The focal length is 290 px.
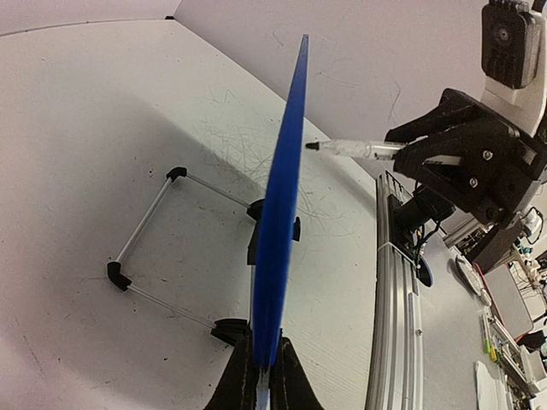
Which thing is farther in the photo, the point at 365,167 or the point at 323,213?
the point at 365,167

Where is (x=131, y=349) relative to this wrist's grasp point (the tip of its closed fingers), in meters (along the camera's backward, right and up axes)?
(-0.088, -0.102, -0.061)

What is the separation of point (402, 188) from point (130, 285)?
0.757m

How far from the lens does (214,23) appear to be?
27.39 inches

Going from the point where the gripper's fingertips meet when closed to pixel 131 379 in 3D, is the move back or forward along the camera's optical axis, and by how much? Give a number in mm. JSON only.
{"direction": "forward", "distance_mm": 73}

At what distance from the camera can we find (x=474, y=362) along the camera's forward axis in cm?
45.5

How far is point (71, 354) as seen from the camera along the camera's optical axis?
0.152m

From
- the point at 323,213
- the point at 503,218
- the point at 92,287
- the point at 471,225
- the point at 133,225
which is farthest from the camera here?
the point at 471,225

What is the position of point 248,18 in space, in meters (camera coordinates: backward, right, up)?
(-0.665, -0.047, 0.478)

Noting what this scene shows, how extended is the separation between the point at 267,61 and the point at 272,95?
0.350 feet

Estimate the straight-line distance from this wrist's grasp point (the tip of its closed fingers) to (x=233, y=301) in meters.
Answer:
0.182

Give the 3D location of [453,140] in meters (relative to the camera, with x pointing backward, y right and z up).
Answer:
(-0.143, 0.108, 0.034)

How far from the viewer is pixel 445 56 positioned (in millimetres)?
554

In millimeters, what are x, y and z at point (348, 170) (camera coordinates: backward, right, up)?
(-657, 191, 68)

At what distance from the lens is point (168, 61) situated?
0.497 metres

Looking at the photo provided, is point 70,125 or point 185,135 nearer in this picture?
point 70,125

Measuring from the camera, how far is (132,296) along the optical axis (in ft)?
0.689

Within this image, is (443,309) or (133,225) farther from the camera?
(443,309)

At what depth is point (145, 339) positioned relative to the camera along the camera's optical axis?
0.195 metres

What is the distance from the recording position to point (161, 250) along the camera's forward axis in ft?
0.837

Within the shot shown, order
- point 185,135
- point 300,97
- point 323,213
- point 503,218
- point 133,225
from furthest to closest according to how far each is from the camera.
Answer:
point 323,213 → point 185,135 → point 133,225 → point 503,218 → point 300,97

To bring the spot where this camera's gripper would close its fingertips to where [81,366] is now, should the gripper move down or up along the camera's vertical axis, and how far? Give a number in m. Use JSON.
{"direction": "down", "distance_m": 0.065}

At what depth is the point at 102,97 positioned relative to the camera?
331 mm

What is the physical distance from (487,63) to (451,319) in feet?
1.850

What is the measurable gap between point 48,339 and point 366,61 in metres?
0.762

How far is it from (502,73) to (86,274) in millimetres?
332

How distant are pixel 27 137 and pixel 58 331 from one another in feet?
0.661
